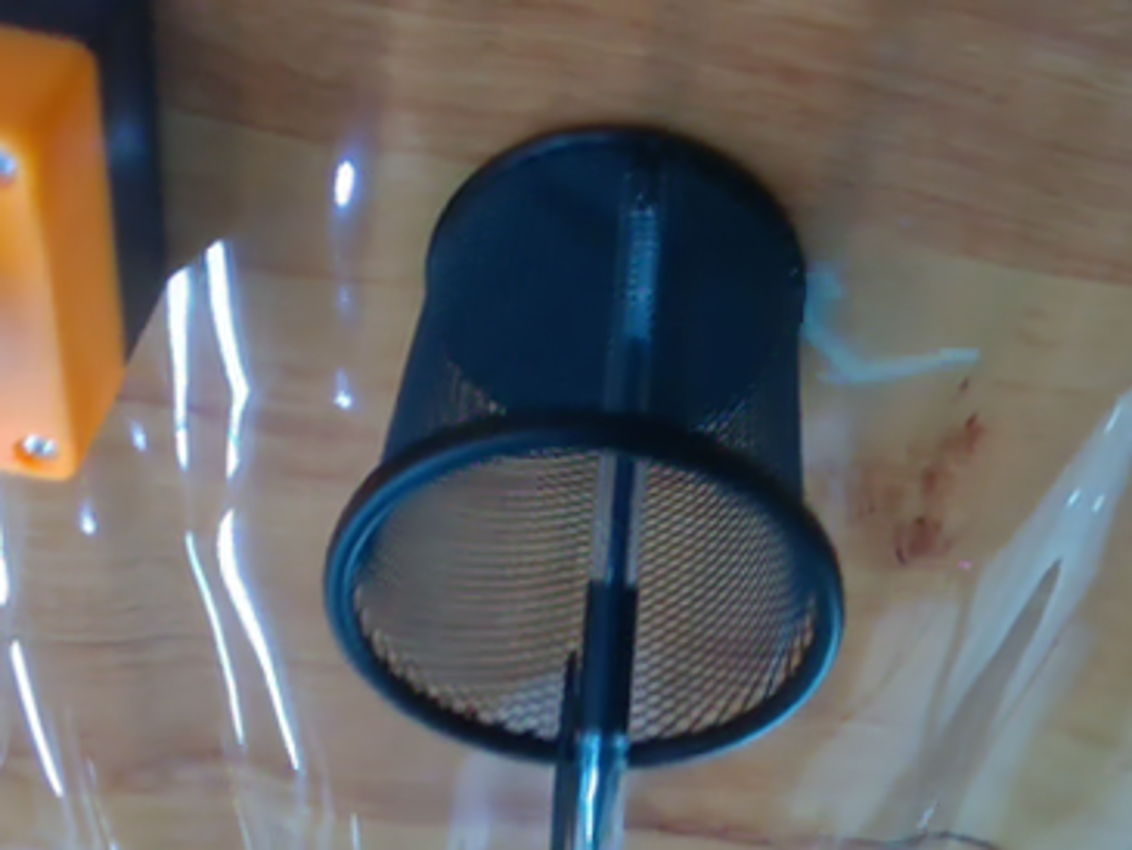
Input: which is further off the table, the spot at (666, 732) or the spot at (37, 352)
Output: the spot at (666, 732)
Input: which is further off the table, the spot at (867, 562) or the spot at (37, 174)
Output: the spot at (37, 174)
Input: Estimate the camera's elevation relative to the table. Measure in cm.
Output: roughly 24.3 cm
